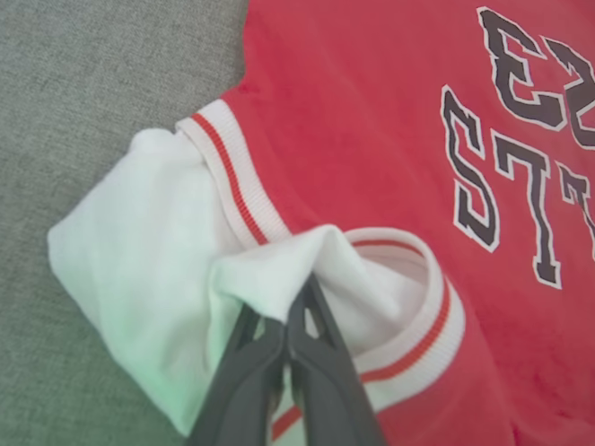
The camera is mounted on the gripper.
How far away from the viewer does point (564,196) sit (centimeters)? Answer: 19.1 centimeters.
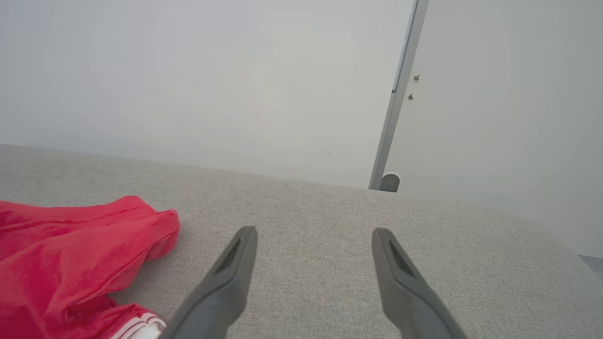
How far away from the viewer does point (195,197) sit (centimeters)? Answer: 35.2 centimeters.
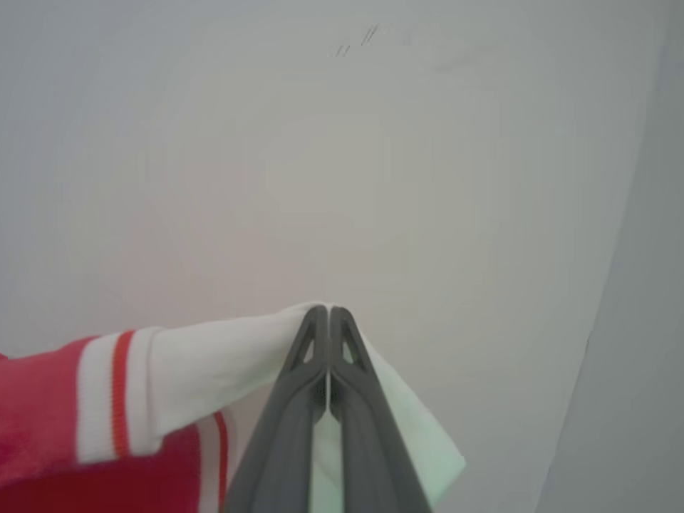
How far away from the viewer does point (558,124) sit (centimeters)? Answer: 25.6 centimeters.
